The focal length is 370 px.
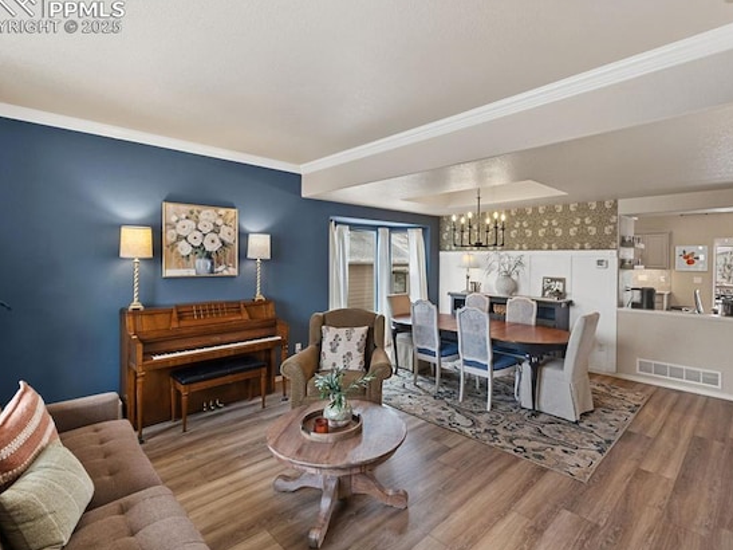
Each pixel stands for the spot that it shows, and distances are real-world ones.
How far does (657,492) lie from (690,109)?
2401 mm

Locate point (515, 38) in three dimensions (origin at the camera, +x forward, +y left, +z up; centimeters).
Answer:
(191, -79, 125)

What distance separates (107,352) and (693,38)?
15.7ft

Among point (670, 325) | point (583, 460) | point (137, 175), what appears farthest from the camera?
point (670, 325)

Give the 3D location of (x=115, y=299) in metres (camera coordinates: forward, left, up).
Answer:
(3.57, 2.30, -0.23)

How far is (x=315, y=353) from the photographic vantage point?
3.65 m

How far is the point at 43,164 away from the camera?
10.6 feet

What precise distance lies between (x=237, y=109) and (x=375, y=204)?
2865 mm

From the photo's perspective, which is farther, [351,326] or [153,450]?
[351,326]

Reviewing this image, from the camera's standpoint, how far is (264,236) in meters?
4.21

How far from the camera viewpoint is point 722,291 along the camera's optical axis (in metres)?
6.52

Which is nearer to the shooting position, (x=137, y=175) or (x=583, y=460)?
(x=583, y=460)

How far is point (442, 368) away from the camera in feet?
17.2

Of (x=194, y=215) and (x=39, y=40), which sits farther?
(x=194, y=215)

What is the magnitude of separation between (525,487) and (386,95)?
289 cm

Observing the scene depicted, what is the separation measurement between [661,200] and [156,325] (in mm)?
5902

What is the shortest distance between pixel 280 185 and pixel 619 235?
457 centimetres

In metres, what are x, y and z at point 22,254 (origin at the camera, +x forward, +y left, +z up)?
(3.17, 2.78, 0.17)

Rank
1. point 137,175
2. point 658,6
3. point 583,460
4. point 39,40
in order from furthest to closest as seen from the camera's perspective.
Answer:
point 137,175 > point 583,460 > point 39,40 > point 658,6

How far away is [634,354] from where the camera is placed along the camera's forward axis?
15.5ft

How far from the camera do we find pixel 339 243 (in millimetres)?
5691

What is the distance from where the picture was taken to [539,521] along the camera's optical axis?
2161 mm

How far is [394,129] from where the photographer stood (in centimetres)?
331
